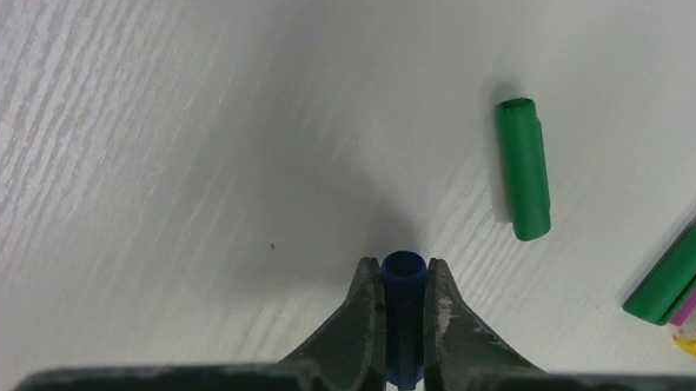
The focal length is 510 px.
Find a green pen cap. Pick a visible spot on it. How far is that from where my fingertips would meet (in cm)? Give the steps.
Where the fingertips would meet: at (408, 269), depth ≈ 14.9 cm
Green pen cap: at (519, 130), depth ≈ 14.1 cm
Forward = object depth − fingertip depth = 14.1 − 14.9 = -0.8 cm
Right of the fingertips ≈ 3.1 cm
Down from the fingertips ≈ -3.9 cm
Distance = √(forward² + right² + down²) = √((-0.8)² + 3.1² + (-3.9)²) = 5.0 cm
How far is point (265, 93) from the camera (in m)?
0.123
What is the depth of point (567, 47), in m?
0.147
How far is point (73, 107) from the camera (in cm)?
11.0
